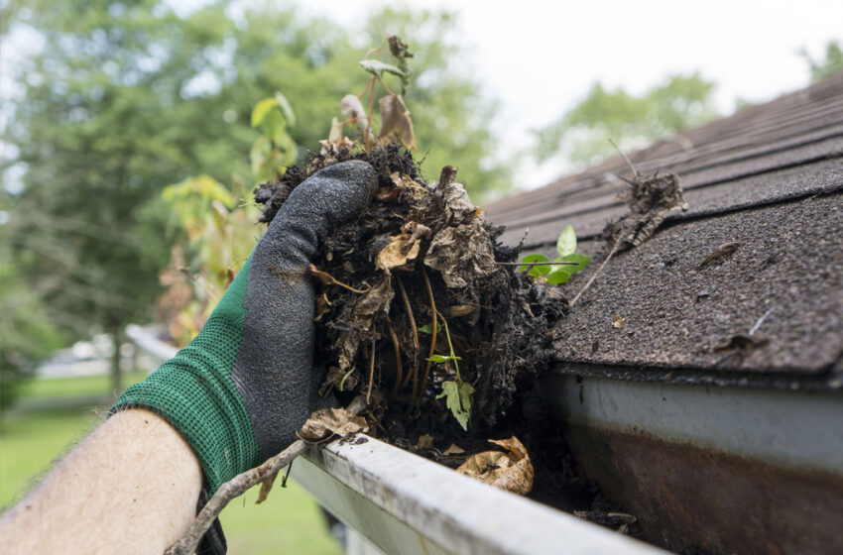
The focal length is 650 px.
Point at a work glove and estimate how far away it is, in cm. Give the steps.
Position in the image: (257, 339)
Edge pixels: (206, 488), (346, 164)
Apparent span = sqrt((346 - 206)^2 + (488 - 164)^2) = 353 px
True span ≈ 16.5 cm
Depth = focal length * true span / apparent span = 650 * 16.5 / 353 = 30.4 cm
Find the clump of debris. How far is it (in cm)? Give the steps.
Position in the image: (441, 310)
Edge pixels: (342, 100), (608, 524)
Apparent span = sqrt((608 - 342)^2 + (524 - 100)^2) = 501 px
True span ≈ 23.9 cm
Depth = focal length * true span / apparent span = 650 * 23.9 / 501 = 31.0 cm
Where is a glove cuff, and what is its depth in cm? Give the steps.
Position in the image: (205, 393)
Edge pixels: (209, 493), (247, 263)
Apparent span = sqrt((247 - 209)^2 + (493 - 263)^2) = 233 px
True span ≈ 10.5 cm
Depth = focal length * true span / apparent span = 650 * 10.5 / 233 = 29.3 cm
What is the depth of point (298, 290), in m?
0.309
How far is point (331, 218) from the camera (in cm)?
31.5
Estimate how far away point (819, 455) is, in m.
0.197
